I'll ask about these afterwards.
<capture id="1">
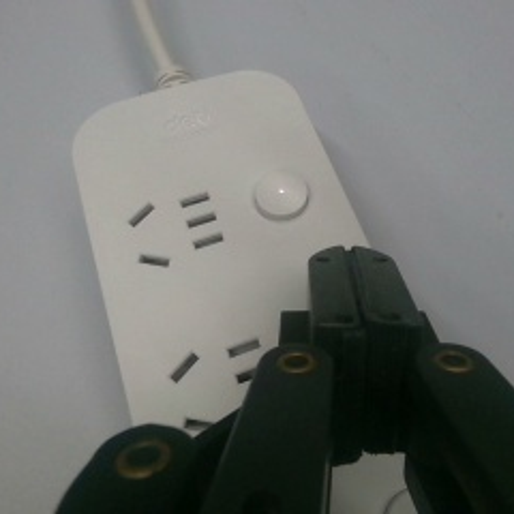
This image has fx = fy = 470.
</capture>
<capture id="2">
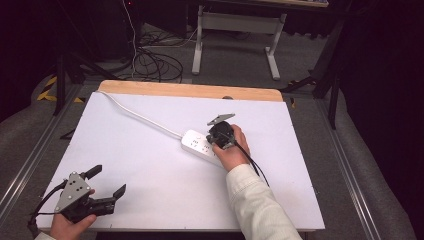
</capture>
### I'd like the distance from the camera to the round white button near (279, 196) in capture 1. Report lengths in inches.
4.9

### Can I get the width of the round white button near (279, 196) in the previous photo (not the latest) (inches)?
0.6

